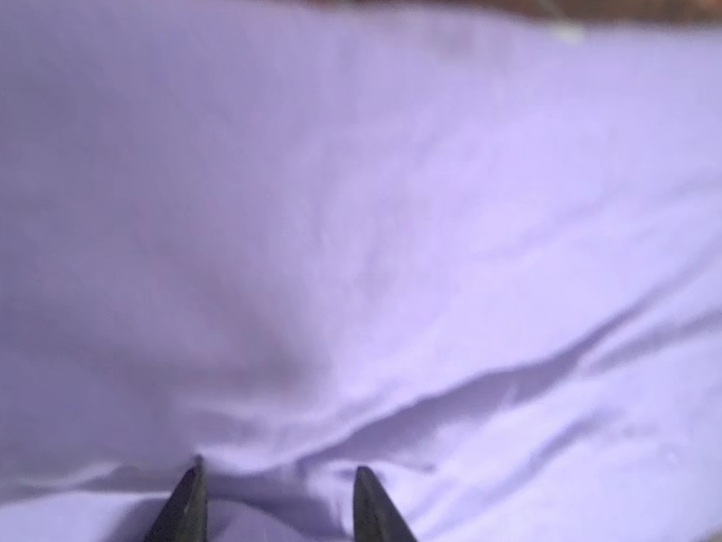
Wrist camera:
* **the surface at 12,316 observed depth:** 6.4 centimetres
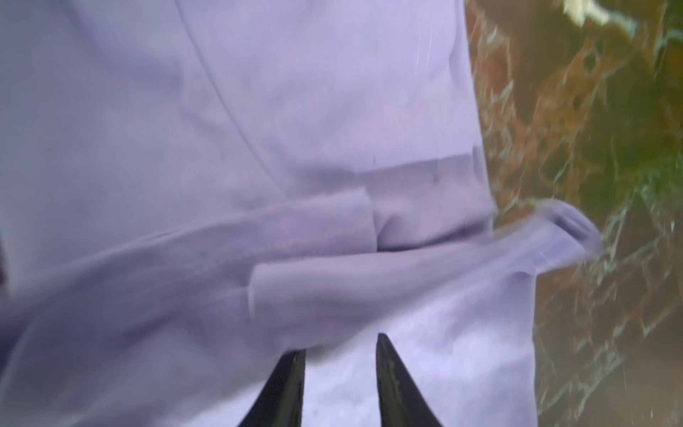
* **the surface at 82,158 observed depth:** 9.3 centimetres
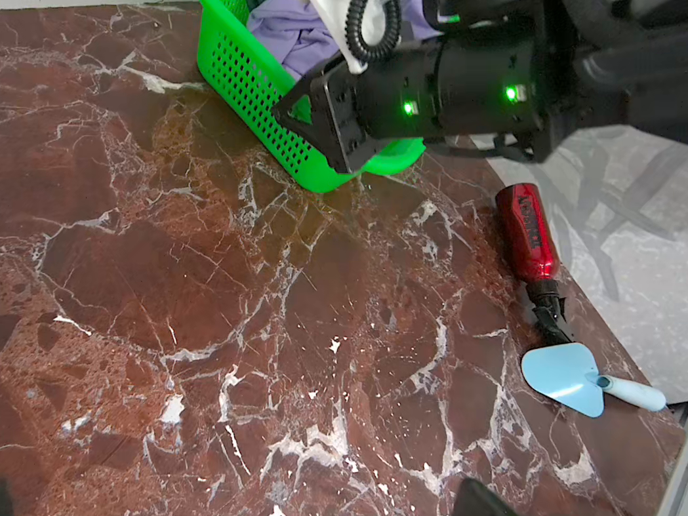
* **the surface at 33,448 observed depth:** 23.3 centimetres
